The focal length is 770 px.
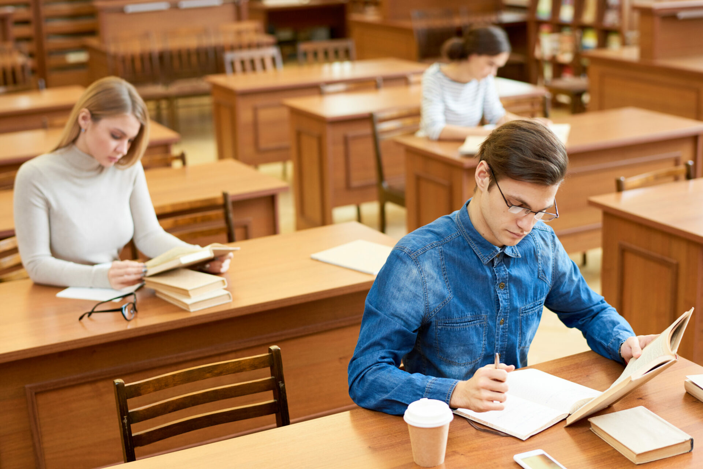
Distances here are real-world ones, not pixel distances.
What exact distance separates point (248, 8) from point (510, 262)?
10.5m

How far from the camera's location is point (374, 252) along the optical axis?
8.42ft

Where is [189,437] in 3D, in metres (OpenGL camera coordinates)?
(-0.48, -0.61, -2.30)

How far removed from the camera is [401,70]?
20.0 feet

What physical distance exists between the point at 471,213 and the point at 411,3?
8248 mm

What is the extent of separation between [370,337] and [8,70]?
6.77 metres

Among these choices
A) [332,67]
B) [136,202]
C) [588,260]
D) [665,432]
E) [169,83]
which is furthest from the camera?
[169,83]

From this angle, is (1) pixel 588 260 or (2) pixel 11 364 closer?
(2) pixel 11 364

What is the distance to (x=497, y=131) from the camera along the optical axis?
5.07 ft

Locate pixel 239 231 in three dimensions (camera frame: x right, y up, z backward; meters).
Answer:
(-0.52, 0.01, -3.54)

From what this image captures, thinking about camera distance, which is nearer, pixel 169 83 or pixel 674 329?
pixel 674 329

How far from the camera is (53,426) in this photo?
2.13m

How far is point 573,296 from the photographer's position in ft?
5.93

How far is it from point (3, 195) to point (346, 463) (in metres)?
2.56

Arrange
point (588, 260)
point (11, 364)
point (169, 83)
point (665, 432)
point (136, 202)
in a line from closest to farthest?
1. point (665, 432)
2. point (11, 364)
3. point (136, 202)
4. point (588, 260)
5. point (169, 83)

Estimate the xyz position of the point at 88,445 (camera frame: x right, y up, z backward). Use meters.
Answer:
(-0.75, -0.60, -2.18)

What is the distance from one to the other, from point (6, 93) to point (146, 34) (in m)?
2.11

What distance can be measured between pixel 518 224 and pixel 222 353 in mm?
1119

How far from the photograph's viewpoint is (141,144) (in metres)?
2.50

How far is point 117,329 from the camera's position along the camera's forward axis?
6.81 ft

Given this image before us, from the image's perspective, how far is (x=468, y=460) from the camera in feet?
4.56

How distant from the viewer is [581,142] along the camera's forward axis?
148 inches

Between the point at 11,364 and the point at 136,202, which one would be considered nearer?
the point at 11,364
